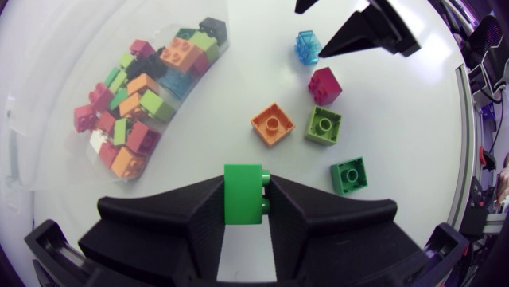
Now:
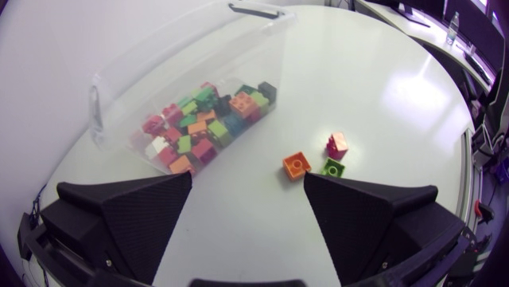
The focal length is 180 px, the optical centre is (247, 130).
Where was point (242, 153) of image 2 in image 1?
[195, 119]
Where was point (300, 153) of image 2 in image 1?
[273, 106]
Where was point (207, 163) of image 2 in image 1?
[154, 147]
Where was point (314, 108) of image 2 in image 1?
[282, 38]
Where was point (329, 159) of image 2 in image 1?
[317, 108]
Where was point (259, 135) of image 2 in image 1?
[213, 87]
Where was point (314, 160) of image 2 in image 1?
[297, 109]
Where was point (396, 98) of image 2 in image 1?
hidden
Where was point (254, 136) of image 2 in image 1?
[208, 91]
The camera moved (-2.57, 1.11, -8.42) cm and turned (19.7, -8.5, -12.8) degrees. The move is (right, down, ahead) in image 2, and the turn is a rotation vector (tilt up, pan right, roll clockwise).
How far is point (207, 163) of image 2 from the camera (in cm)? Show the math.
Match in image 1: (154, 147)
Lens distortion: too large to triangulate
Estimated depth ≈ 28.7 cm
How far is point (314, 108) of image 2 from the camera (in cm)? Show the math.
Match in image 1: (282, 38)
Lens distortion: too large to triangulate
Estimated depth ≈ 32.6 cm
